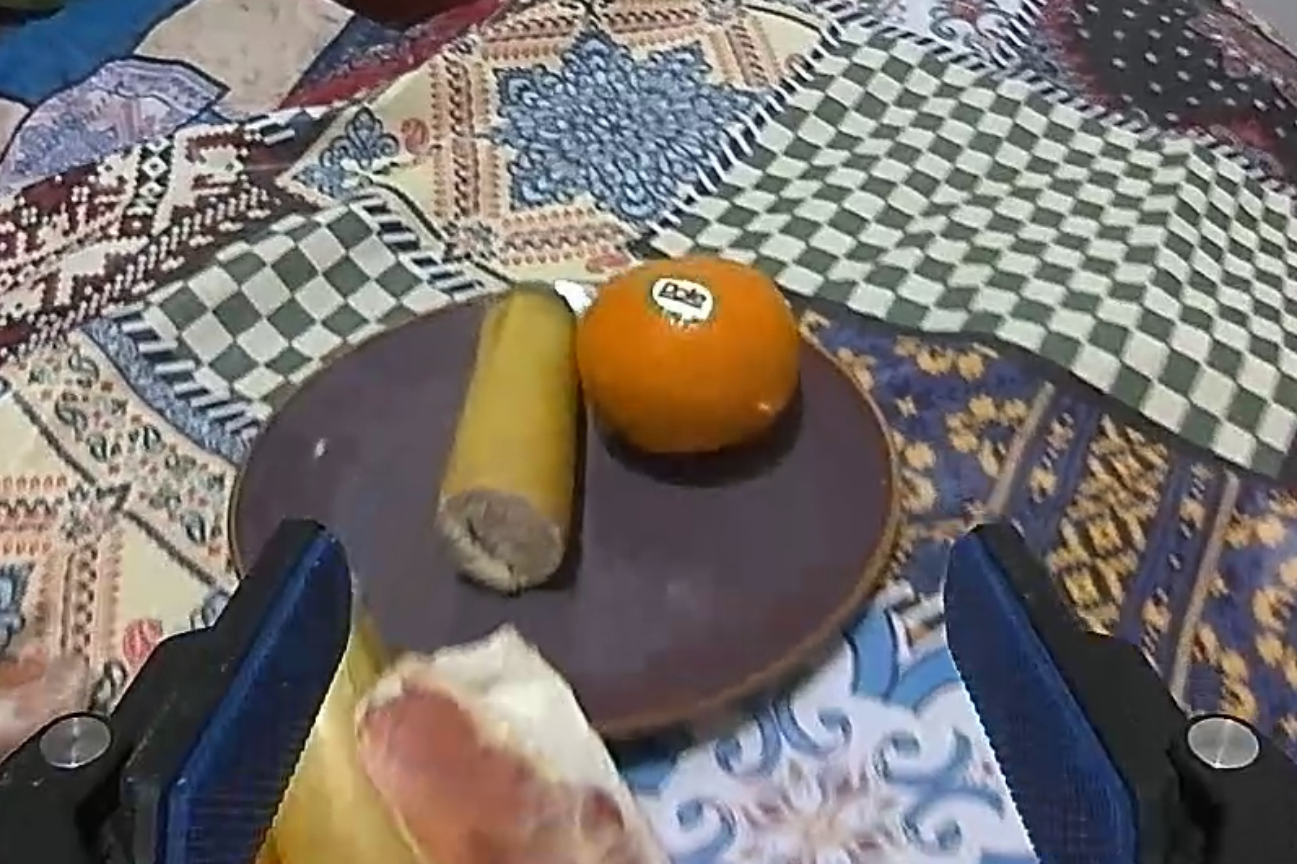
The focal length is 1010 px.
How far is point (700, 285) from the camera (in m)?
0.291
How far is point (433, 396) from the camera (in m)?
0.328
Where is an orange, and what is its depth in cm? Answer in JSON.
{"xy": [684, 347], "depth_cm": 28.2}
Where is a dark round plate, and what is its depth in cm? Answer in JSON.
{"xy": [702, 581], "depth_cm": 26.1}
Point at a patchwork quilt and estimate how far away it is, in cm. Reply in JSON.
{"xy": [1136, 288], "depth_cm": 34.6}
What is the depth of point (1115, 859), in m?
0.064
